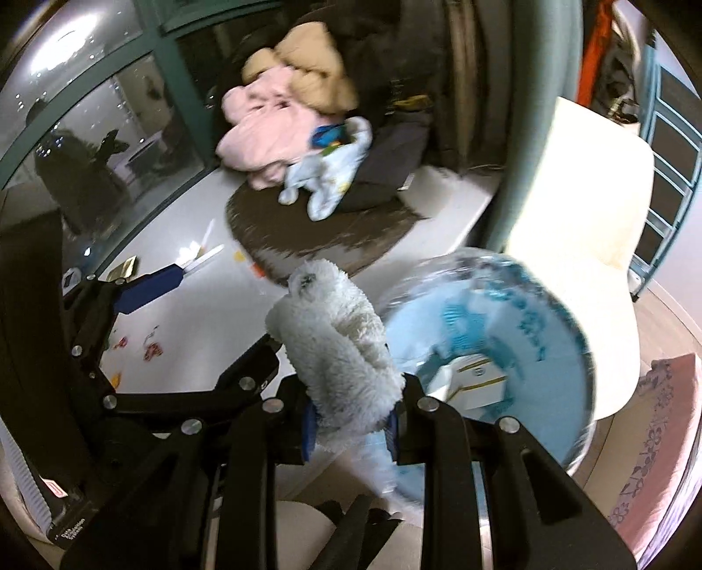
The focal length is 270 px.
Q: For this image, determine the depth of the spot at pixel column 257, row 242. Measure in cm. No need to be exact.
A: approximately 44 centimeters
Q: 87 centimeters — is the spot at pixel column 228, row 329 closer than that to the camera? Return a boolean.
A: true
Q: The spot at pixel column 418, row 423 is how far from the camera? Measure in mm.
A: approximately 73 millimeters
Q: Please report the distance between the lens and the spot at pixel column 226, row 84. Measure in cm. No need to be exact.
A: approximately 42 centimeters
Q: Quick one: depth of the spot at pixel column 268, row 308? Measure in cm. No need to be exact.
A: approximately 40 centimeters
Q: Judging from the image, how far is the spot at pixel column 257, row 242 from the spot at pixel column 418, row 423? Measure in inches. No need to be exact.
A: approximately 17 inches
